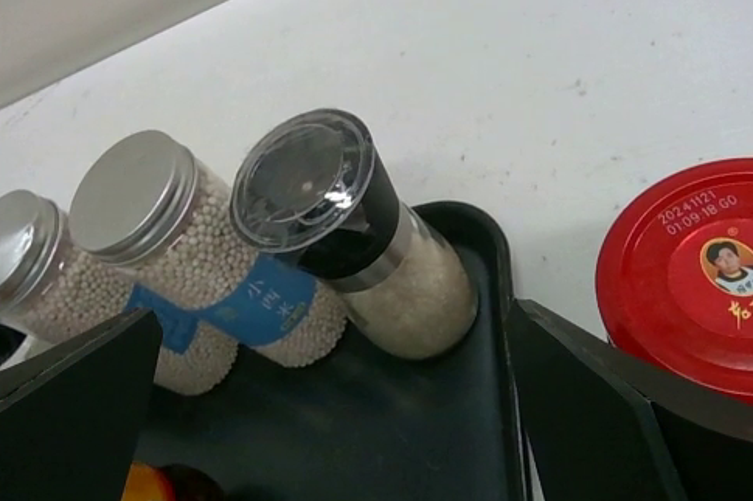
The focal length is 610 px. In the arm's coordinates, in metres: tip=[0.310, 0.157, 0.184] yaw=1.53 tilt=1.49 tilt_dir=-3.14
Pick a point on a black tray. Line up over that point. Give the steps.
Black tray: at (371, 469)
Going straight down, the gripper lands at: (517, 464)
Gap right in the picture ≈ -0.070 m
Gap up in the picture ≈ 0.007 m
Picture right, in the arm's axes = (cos(yaw), sin(yaw)) = (cos(1.53), sin(1.53)) = (0.041, 0.999)
Picture up, in the arm's axes = (-sin(yaw), cos(yaw)) = (-0.999, 0.041)
Move = gap right * picture right + gap up * picture up = -0.070 * (0.041, 0.999) + 0.007 * (-0.999, 0.041) = (-0.010, -0.070) m
New position = tip + move = (0.310, 0.157) + (-0.010, -0.070) = (0.300, 0.087) m
Distance to move = sqrt((-0.010)^2 + (-0.070)^2) = 0.071 m
Already lined up (within 0.02 m)? 0.071 >= 0.02, so no
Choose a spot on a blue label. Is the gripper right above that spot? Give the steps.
Blue label: at (272, 301)
Going straight down, the gripper lands at: (517, 464)
Gap right in the picture ≈ -0.086 m
Gap up in the picture ≈ 0.071 m
Picture right, in the arm's axes = (cos(yaw), sin(yaw)) = (cos(1.53), sin(1.53)) = (0.041, 0.999)
Picture up, in the arm's axes = (-sin(yaw), cos(yaw)) = (-0.999, 0.041)
Move = gap right * picture right + gap up * picture up = -0.086 * (0.041, 0.999) + 0.071 * (-0.999, 0.041) = (-0.074, -0.083) m
New position = tip + move = (0.310, 0.157) + (-0.074, -0.083) = (0.236, 0.074) m
Distance to move = sqrt((-0.074)^2 + (-0.083)^2) = 0.111 m
Lined up (within 0.02 m)? 0.111 >= 0.02, so no
